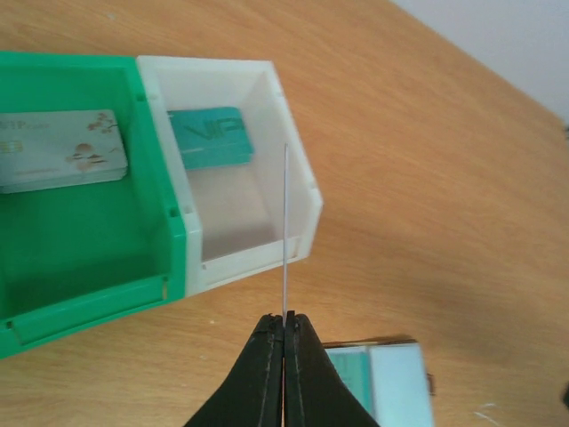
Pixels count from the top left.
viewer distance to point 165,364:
28 cm.
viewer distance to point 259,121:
34 cm.
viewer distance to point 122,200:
29 cm.
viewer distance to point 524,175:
64 cm.
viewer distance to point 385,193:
45 cm.
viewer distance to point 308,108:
43 cm.
